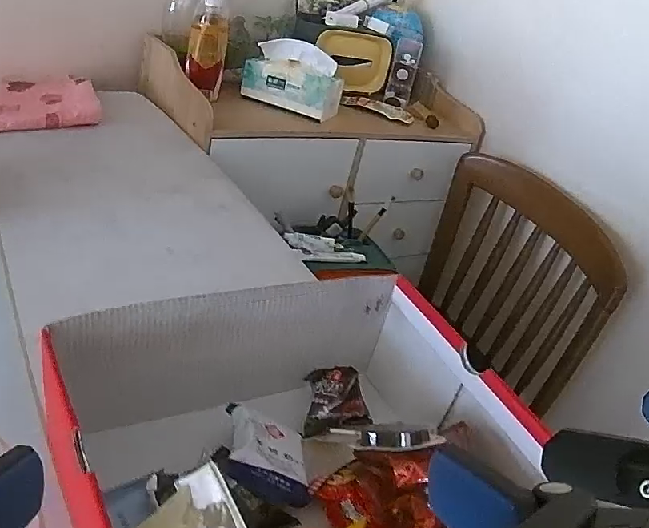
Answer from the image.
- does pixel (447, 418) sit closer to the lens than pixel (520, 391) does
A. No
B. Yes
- B
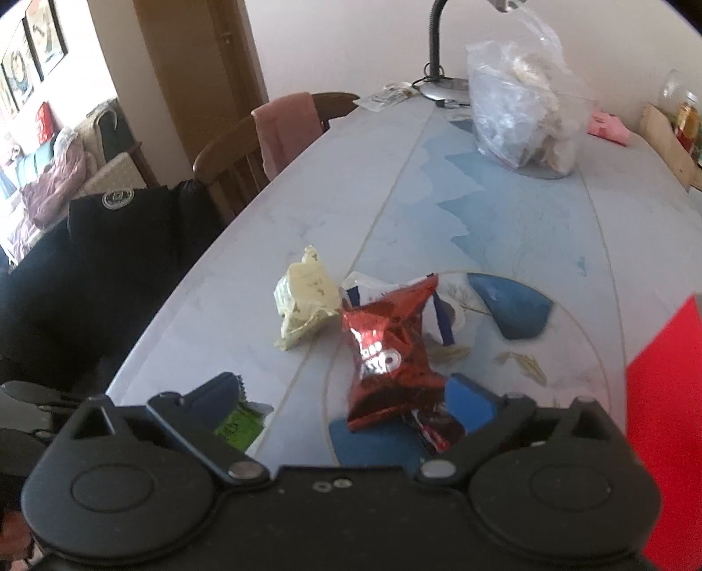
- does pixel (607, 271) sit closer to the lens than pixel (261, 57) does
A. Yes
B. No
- A
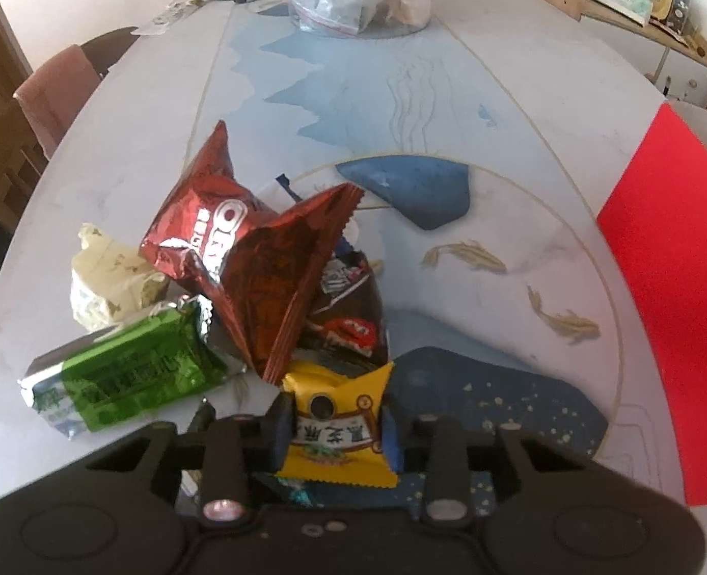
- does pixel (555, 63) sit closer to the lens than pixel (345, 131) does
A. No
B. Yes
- A
